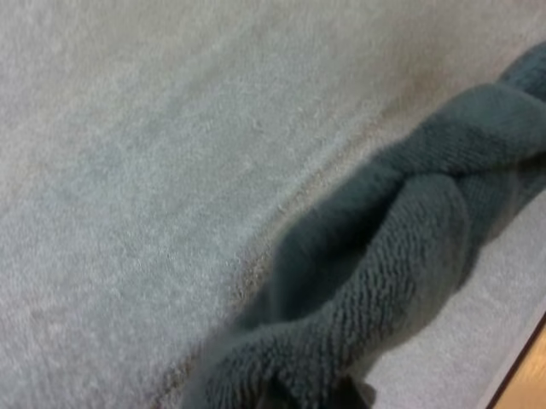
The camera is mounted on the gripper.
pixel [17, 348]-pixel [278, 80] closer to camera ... pixel [17, 348]
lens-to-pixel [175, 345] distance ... 36.3 cm
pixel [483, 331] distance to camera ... 40.6 cm
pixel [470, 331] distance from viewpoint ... 40.4 cm
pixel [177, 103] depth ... 42.5 cm
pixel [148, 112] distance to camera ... 41.9 cm
